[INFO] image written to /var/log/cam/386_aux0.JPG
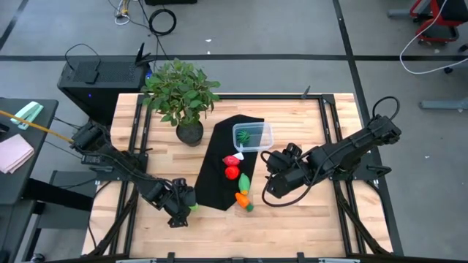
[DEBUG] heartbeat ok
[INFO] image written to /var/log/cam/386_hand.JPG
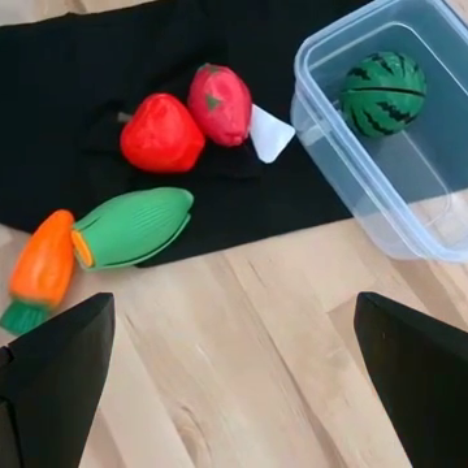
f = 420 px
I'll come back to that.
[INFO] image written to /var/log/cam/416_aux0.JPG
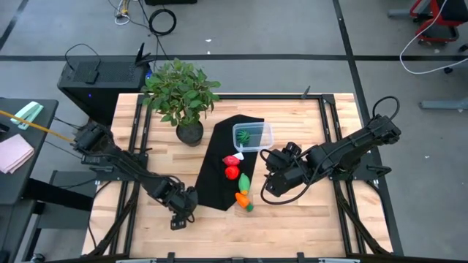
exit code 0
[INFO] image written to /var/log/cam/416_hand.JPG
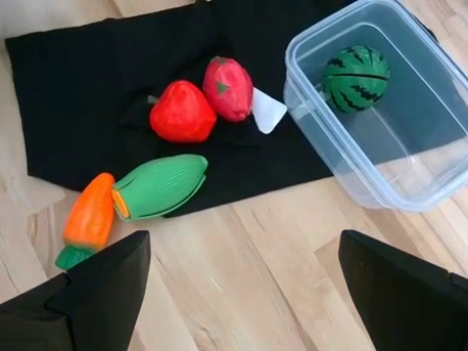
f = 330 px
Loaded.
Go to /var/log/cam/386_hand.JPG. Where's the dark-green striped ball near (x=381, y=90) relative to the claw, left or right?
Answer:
I'm going with right.
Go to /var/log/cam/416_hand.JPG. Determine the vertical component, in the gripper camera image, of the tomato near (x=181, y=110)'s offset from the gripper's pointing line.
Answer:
Around 1.6 cm up, I think.
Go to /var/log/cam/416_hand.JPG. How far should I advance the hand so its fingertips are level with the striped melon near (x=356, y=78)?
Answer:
Something like 21.6 cm.
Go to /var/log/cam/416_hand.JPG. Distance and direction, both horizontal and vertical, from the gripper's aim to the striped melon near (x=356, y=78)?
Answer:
11.2 cm right and 4.3 cm up to line up with the striped melon near (x=356, y=78).
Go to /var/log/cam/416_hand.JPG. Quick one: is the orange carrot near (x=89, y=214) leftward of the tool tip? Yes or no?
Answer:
yes
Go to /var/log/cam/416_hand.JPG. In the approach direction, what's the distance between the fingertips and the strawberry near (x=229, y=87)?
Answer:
Approx. 22.1 cm.
